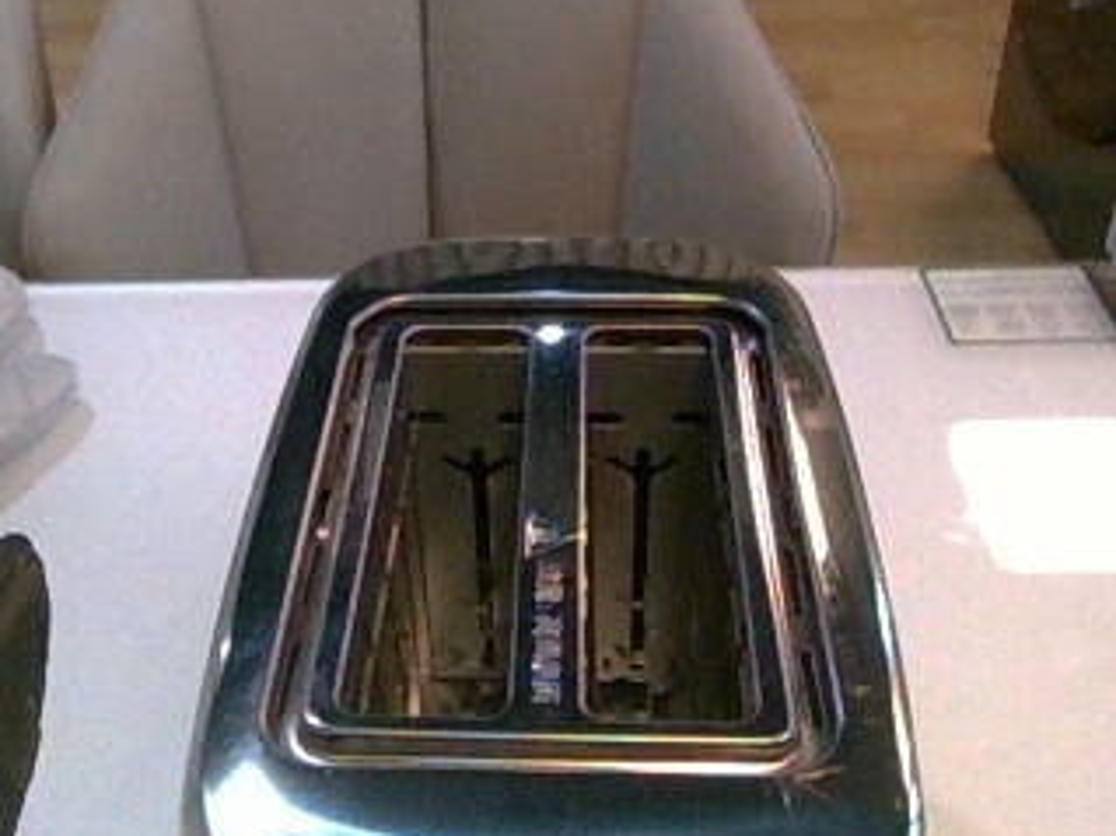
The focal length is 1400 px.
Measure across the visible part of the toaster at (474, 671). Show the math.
Physical size ≈ 14.9 cm
Endpoints: (208, 671), (900, 671)
Size in the image = 900 − 208 = 692 px
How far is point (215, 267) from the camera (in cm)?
89.2
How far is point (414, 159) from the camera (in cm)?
93.6
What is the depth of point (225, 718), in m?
0.290
